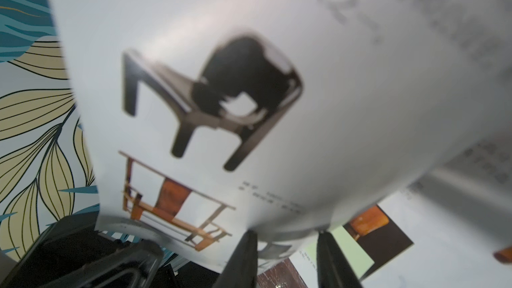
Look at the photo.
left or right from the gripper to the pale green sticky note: Right.
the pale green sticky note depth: 13.8 cm.
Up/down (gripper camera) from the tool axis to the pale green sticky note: Down.
